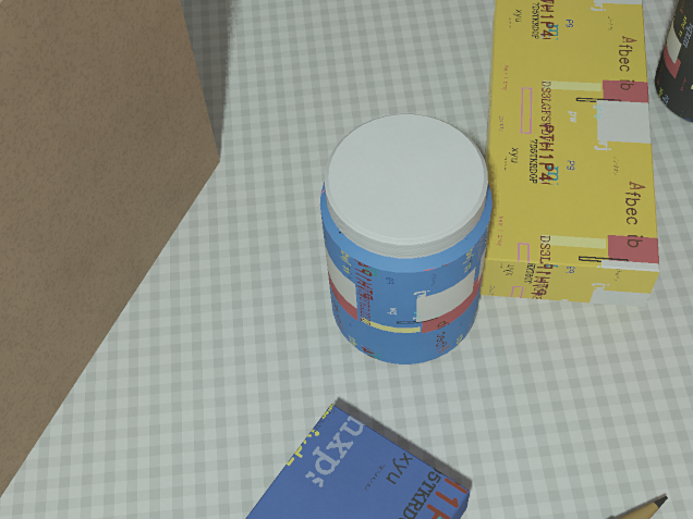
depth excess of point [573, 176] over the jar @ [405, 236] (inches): 4.4
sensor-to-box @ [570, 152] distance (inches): 21.5
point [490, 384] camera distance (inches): 20.3
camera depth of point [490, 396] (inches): 20.2
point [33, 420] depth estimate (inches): 19.7
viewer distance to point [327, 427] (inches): 18.9
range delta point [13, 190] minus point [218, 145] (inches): -7.6
